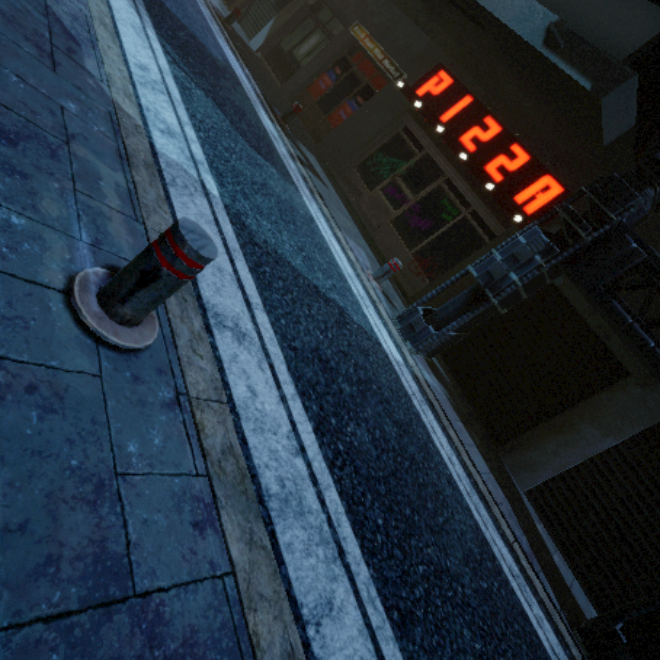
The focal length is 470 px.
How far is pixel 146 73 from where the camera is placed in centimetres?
473

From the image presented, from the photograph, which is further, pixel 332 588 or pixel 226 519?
pixel 332 588

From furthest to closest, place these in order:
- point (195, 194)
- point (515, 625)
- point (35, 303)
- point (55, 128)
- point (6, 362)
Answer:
point (515, 625) → point (195, 194) → point (55, 128) → point (35, 303) → point (6, 362)

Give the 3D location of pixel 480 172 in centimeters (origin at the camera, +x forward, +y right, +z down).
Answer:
(916, 302, -319)

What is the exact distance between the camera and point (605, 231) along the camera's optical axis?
6537 mm

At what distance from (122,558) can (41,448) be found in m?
0.46

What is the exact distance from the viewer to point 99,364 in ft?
6.56

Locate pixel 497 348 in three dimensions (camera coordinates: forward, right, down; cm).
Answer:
(882, 318, 32)

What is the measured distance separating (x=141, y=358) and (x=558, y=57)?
23.0ft

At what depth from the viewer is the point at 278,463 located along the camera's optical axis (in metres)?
2.69

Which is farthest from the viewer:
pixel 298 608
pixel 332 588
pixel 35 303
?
pixel 332 588

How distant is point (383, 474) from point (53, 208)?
2.92 metres

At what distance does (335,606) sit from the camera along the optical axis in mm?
2377

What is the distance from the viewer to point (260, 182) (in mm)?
5973

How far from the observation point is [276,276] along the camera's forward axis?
14.5 feet

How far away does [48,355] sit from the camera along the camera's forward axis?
5.95ft

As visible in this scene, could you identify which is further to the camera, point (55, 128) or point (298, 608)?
point (55, 128)

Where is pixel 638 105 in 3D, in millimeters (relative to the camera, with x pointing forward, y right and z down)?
(7074, 4838, -3531)

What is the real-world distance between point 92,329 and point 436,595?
2.88 m

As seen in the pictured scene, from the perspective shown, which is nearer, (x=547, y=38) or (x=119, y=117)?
(x=119, y=117)

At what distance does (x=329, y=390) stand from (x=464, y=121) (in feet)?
28.0

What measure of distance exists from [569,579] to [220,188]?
7201mm

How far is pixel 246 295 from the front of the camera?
361 centimetres
